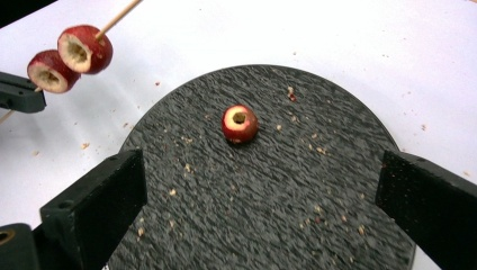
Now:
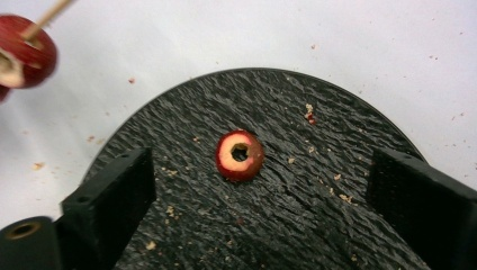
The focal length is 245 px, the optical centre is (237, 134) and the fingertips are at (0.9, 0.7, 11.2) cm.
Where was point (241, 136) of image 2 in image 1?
[241, 107]
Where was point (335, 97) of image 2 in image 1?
[309, 80]
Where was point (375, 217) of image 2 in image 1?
[345, 162]
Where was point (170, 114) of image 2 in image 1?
[186, 100]
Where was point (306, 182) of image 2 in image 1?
[291, 142]
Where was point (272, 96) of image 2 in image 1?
[263, 83]
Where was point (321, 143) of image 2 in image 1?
[300, 114]
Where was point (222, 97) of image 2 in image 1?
[226, 86]
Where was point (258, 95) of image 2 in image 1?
[252, 83]
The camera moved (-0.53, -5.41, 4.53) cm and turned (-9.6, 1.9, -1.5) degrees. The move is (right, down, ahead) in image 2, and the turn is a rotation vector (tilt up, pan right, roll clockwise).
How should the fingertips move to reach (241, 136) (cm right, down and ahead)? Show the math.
Match in image 1: (241, 107)
Lens distortion: small
Corrected for the turn = (241, 107) rotated by (9.6, -1.9, 1.5) degrees = (234, 64)
Disparity in y = 64 - 136 = -72 px
Pixels from centre = 64 - 134 = -70 px
Depth = (focal length * move down - pixels from centre * move ahead) / disparity = (245 * (-5.41) - (-70) * 4.53) / (-72) = (-1325.45 - (-317.1)) / (-72) = -1008.35 / (-72) = 14.0 cm
Right of the camera = (x - centre x) * depth / focal length = (241 - 237) * 14.0 / 245 = 0.2 cm
Down from the camera = (y - centre y) * depth / focal length = (136 - 134) * 14.0 / 245 = 0.1 cm
Offset = (right, down, depth) - fingertips = (0.2, 0.1, 14.0) - (0.9, 0.7, 11.2) = (-0.7, -0.6, 2.8) cm
Between the fingers? no
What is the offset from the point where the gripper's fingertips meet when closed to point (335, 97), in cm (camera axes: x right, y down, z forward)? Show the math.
Match in image 1: (309, 80)
Lens distortion: small
Corrected for the turn = (309, 80) rotated by (9.6, -1.9, 1.5) degrees = (306, 38)
Disparity in y = 38 - 97 = -59 px
Pixels from centre = 38 - 134 = -96 px
Depth = (focal length * move down - pixels from centre * move ahead) / disparity = (245 * (-5.41) - (-96) * 4.53) / (-59) = (-1325.45 - (-434.88)) / (-59) = -890.57 / (-59) = 15.1 cm
Right of the camera = (x - centre x) * depth / focal length = (335 - 237) * 15.1 / 245 = 6.0 cm
Down from the camera = (y - centre y) * depth / focal length = (97 - 134) * 15.1 / 245 = -2.3 cm
Offset = (right, down, depth) - fingertips = (6.0, -2.3, 15.1) - (0.9, 0.7, 11.2) = (5.1, -3.0, 3.9) cm
Between the fingers? no
